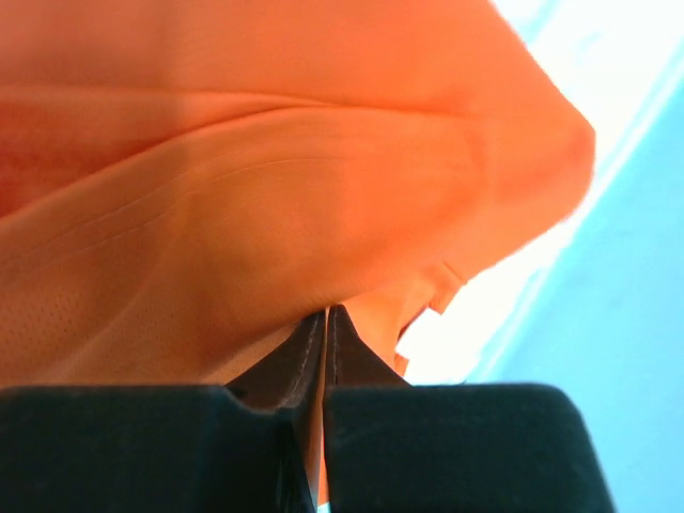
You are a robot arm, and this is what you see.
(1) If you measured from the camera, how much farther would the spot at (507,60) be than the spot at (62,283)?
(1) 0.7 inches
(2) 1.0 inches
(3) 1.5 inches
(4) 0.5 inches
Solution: 3
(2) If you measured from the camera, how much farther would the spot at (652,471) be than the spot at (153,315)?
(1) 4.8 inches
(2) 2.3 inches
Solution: 1
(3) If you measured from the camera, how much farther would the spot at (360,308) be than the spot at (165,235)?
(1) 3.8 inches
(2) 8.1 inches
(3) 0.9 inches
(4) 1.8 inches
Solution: 4
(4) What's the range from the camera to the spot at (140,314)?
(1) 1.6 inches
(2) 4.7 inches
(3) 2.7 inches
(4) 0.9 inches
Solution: 2
